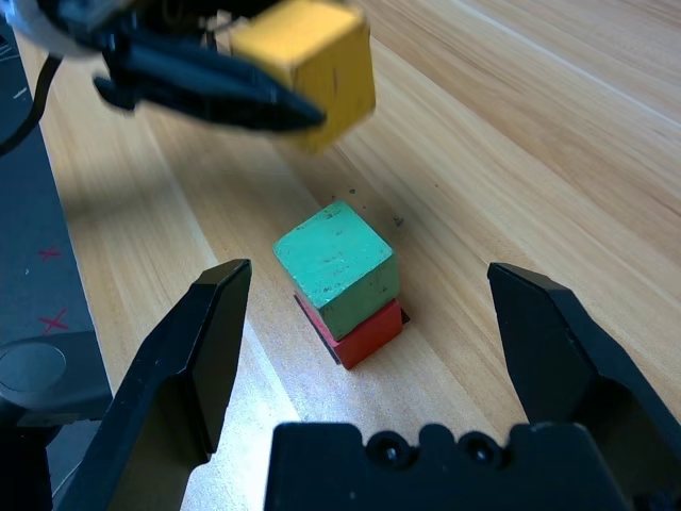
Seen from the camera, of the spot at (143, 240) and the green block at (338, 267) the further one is the spot at (143, 240).
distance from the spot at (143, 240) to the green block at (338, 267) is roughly 19.5 cm
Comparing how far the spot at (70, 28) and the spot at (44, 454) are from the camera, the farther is the spot at (44, 454).
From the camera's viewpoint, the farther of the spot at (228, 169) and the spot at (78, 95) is the spot at (78, 95).
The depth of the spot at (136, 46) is 15.0 cm.
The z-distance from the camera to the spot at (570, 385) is 8.8 cm.
